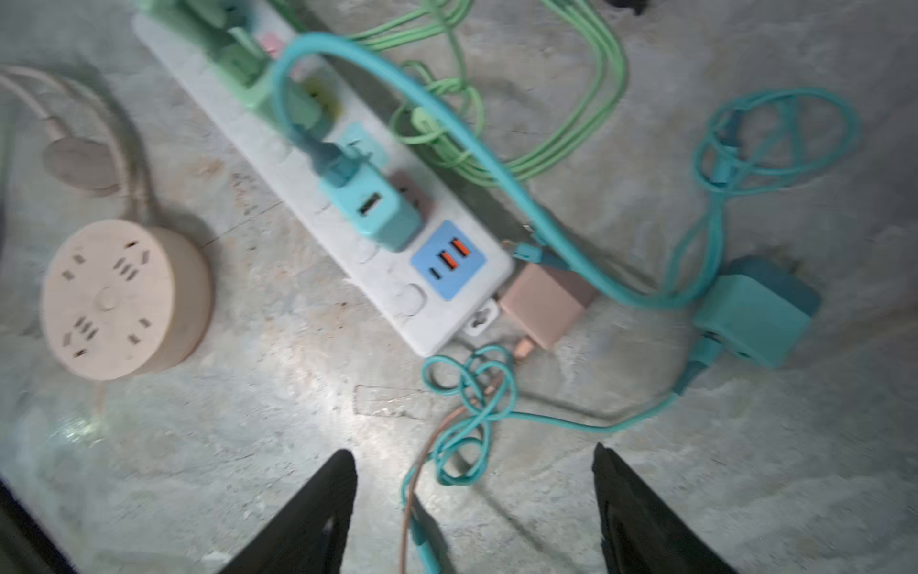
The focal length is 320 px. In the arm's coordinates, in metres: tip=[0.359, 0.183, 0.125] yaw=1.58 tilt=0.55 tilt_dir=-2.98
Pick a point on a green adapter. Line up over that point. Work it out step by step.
Green adapter: at (208, 25)
Going straight down, the gripper lands at: (484, 379)
Gap right in the image ≈ -0.110 m
Gap up in the image ≈ 0.153 m
Image right, in the arm's axes = (cos(yaw), sin(yaw)) = (cos(1.58), sin(1.58)) = (-0.009, 1.000)
Image up, in the arm's axes = (-sin(yaw), cos(yaw)) = (-1.000, -0.009)
Move = gap right × image right + gap up × image up = -0.110 × (-0.009, 1.000) + 0.153 × (-1.000, -0.009) = (-0.152, -0.111) m
Target = tip + move = (0.359, 0.183) + (-0.152, -0.111) = (0.207, 0.072) m
Length of the move = √((-0.152)² + (-0.111)²) = 0.188 m
Lined up to begin with (within 0.02 m)? 0.188 ≥ 0.02, so no
